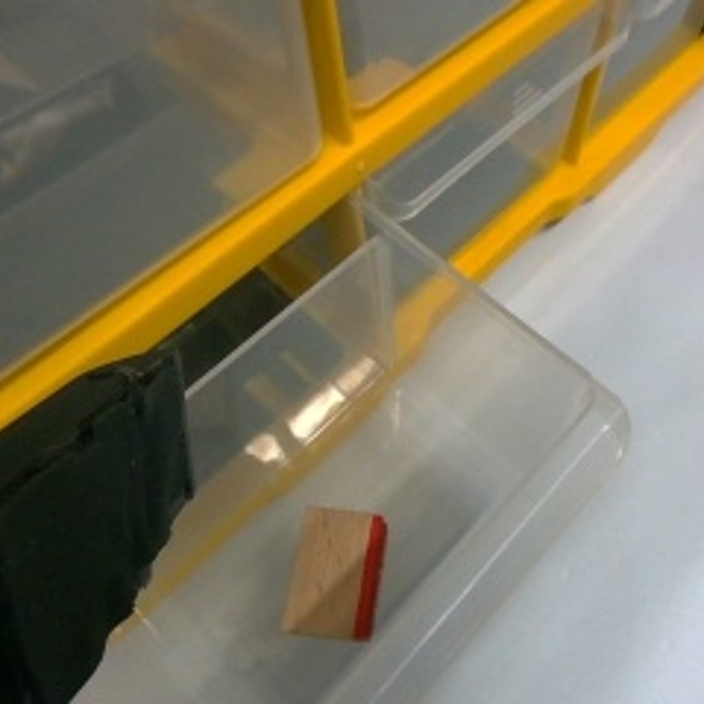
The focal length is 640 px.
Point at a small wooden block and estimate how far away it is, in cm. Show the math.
Position in the image: (335, 576)
Edges: (325, 635), (345, 510)
Size in the image = sqrt((345 - 325)**2 + (635 - 510)**2) = 127 px
Actual size ~ 3.4 cm
Distance from the camera = focal length * actual size / size in the image = 640 * 3.4 / 127 = 17.1 cm
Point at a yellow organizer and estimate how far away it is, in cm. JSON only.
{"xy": [130, 321], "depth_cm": 12.8}
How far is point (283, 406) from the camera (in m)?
0.194
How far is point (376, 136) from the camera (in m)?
0.155
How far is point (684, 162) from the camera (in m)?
0.311
